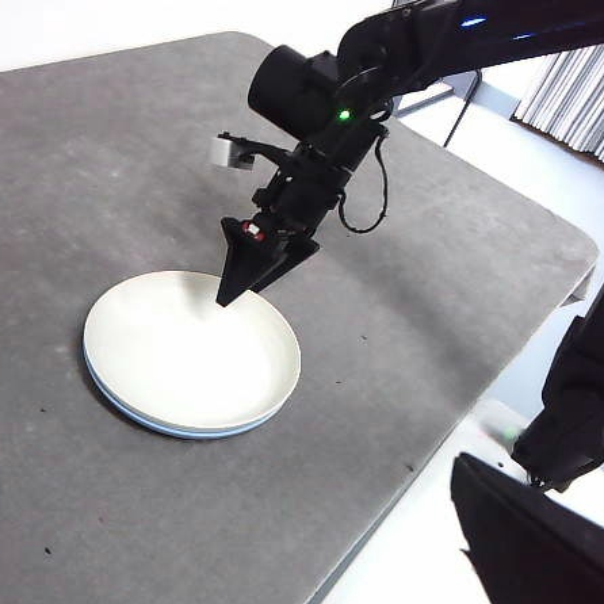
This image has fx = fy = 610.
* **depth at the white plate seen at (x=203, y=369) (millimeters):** 580
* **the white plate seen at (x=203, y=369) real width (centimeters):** 20.4
